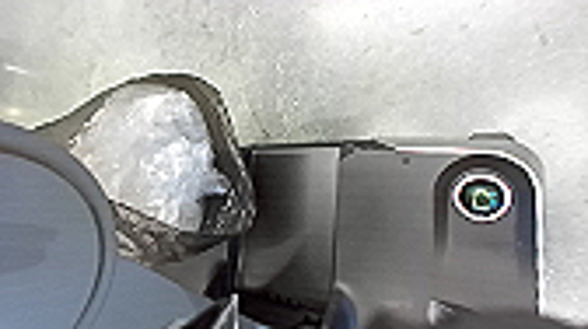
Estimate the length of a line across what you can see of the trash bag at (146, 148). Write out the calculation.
Real size: about 24.5 cm
Edge pixels: (115, 86), (197, 249)
Apparent size = sqrt((197 - 115)^2 + (249 - 86)^2) = 182 px
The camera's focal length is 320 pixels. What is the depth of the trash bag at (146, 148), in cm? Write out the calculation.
Distance = focal length * real size / apparent size = 320 * 24.5 / 182 = 43.1 cm
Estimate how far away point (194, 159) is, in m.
0.428
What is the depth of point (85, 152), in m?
0.403
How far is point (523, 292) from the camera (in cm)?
33.7
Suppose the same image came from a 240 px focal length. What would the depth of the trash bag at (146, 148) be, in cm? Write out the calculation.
Distance = focal length * real size / apparent size = 240 * 24.5 / 182 = 32.3 cm
